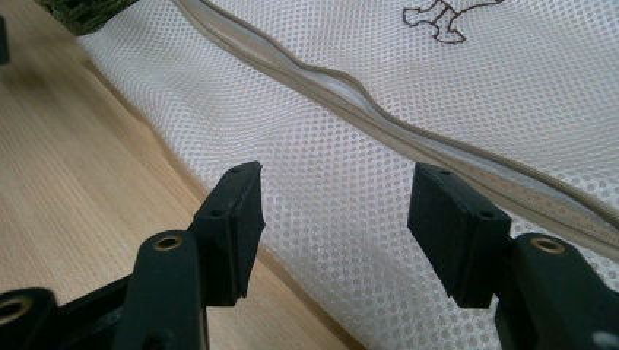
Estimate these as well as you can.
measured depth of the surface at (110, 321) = 6 cm.
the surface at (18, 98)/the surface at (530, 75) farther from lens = The surface at (18, 98).
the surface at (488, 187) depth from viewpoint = 14 cm.
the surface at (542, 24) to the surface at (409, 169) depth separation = 5 cm.
